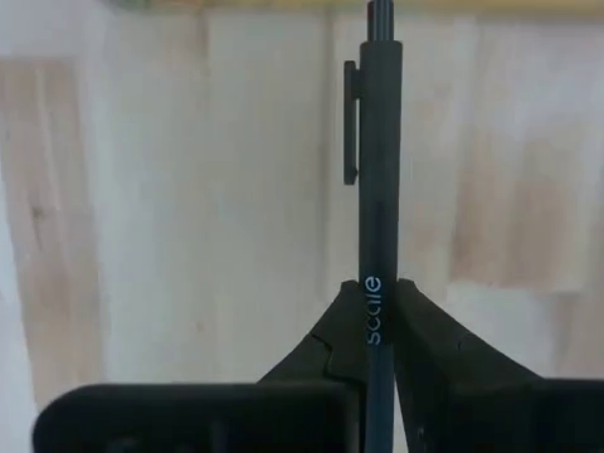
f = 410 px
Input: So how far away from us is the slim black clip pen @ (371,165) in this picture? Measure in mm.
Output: 97
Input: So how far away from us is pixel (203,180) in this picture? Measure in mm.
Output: 152
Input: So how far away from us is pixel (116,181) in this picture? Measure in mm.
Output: 161
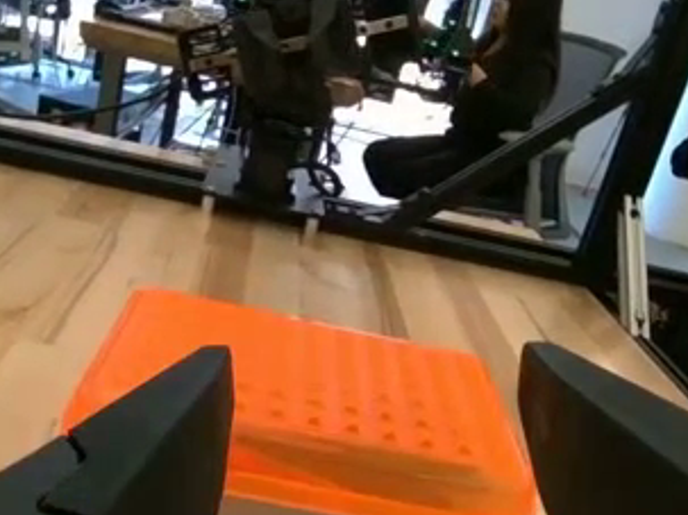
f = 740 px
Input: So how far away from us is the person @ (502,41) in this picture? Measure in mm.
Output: 2560
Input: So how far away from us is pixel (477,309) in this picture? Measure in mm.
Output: 672
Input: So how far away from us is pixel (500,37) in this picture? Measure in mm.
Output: 2562
